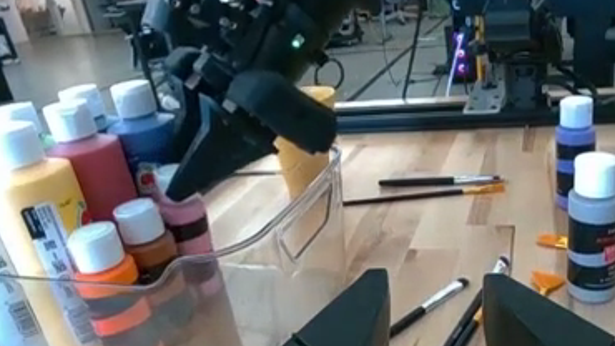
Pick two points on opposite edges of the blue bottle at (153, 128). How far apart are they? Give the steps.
Physical size: about 3.8 cm
Endpoints: (122, 145), (173, 119)
Size in the image = sqrt((173 - 122)^2 + (145 - 119)^2) = 57 px
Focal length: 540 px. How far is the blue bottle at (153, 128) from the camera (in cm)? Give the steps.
Depth = focal length * physical size / size in the image = 540 * 3.8 / 57 = 36.0 cm
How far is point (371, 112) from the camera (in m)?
0.767
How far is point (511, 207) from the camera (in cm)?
49.7
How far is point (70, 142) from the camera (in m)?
0.355
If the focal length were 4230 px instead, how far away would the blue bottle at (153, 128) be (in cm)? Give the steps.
Depth = focal length * physical size / size in the image = 4230 * 3.8 / 57 = 282.0 cm
